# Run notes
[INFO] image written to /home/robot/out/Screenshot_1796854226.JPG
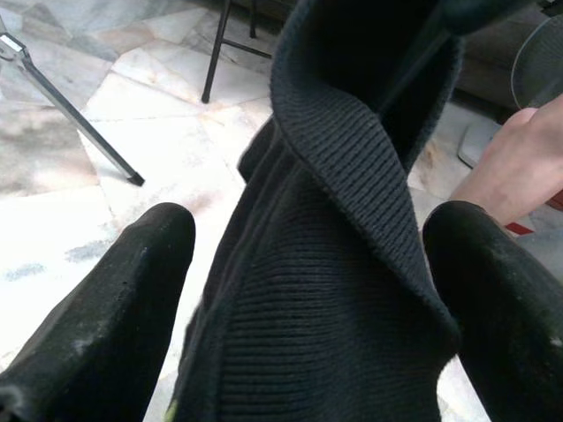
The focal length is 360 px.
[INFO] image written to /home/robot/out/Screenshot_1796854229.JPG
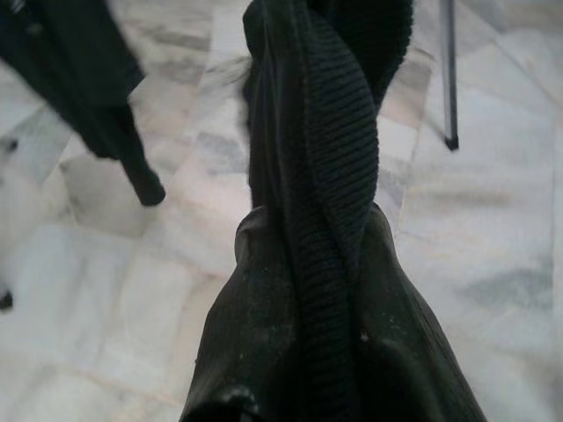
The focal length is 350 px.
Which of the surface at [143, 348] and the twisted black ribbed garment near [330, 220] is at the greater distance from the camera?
surface at [143, 348]
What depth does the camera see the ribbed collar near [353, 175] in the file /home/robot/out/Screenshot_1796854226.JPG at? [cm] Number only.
6.1
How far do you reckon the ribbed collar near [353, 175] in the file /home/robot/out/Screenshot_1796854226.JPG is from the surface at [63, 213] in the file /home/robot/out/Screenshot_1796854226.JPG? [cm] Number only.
90.2
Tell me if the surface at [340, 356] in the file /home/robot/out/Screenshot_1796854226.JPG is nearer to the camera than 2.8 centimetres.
No
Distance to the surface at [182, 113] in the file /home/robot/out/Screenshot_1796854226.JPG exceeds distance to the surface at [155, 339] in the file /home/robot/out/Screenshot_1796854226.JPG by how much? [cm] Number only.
96.5
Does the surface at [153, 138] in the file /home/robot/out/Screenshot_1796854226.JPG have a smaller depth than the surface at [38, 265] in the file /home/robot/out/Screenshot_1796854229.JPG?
No
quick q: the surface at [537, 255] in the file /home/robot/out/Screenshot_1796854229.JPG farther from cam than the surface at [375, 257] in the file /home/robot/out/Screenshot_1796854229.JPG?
Yes
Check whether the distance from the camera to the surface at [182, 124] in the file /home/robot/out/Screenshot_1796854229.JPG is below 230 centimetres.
Yes
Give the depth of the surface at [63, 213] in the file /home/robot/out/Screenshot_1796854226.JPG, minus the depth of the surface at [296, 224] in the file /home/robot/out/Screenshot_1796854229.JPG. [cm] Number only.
74.0
